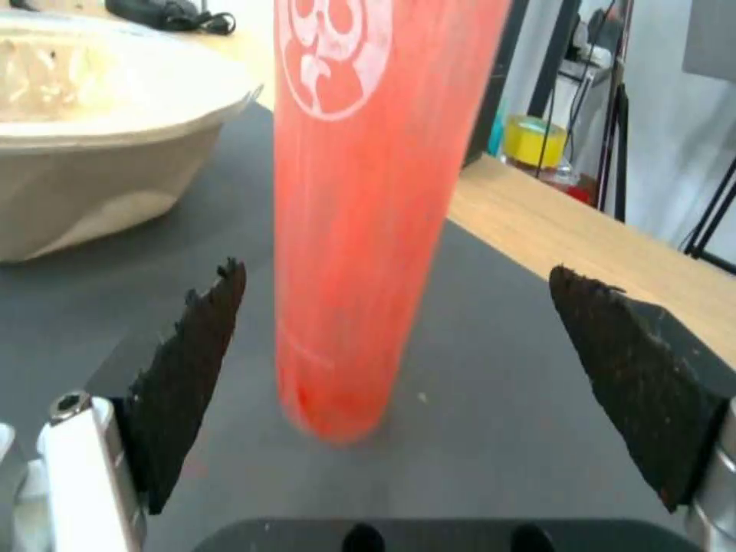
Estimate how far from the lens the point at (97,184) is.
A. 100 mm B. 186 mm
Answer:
B. 186 mm
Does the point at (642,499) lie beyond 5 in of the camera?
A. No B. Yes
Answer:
B. Yes
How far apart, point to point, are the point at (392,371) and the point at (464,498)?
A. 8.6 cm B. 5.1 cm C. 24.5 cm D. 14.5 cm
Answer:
B. 5.1 cm
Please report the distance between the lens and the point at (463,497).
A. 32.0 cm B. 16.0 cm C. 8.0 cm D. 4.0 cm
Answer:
B. 16.0 cm
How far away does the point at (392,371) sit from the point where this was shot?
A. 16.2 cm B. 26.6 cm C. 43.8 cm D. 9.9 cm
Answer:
A. 16.2 cm
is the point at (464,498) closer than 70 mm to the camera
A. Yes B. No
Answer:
B. No
